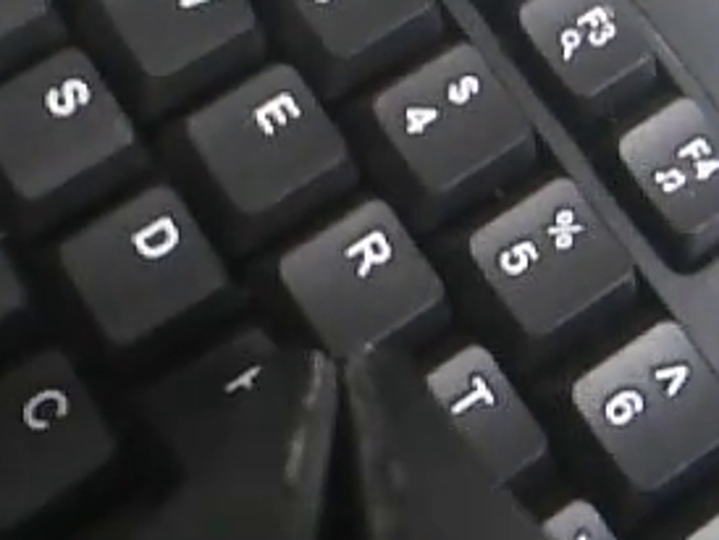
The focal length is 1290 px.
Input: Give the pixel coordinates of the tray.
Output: Not in this picture.
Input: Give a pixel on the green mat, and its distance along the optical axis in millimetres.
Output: Not in the image.
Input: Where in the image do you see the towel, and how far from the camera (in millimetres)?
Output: Not in the image.
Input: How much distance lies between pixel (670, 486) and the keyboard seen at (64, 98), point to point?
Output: 78 millimeters.
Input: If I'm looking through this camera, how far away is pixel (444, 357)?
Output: 141 millimeters.
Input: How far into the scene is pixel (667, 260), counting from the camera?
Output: 147 millimeters.
